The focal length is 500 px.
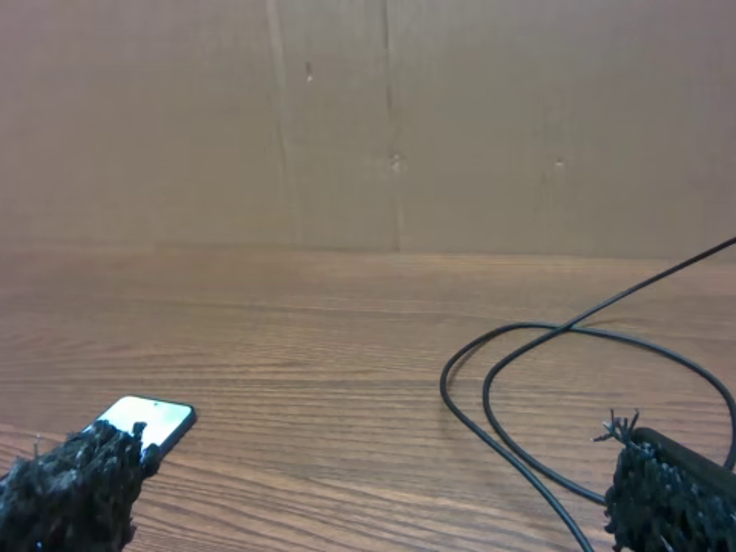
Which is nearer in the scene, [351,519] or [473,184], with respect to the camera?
[351,519]

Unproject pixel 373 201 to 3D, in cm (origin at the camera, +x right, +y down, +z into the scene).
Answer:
(0.7, -9.5, 63.4)

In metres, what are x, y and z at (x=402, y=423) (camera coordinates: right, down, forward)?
(0.025, 0.108, 0.363)

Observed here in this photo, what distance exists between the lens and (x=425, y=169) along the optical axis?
0.60 metres

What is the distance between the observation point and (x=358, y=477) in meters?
0.32

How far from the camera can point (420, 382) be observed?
40.5cm

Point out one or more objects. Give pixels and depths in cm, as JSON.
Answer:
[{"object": "cardboard wall", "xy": [387, 123], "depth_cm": 59.0}]

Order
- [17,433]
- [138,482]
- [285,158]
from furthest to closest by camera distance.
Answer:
[285,158] → [17,433] → [138,482]

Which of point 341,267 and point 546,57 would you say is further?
point 341,267

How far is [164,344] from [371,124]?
0.34 metres

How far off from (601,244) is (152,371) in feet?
1.64

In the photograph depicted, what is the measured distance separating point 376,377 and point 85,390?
0.26 metres

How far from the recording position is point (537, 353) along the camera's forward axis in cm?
42.4

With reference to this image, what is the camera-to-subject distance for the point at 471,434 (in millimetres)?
347

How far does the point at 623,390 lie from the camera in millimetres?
371

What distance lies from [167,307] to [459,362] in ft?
1.11

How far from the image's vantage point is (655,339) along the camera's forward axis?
423 mm

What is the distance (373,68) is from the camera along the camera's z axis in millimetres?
568
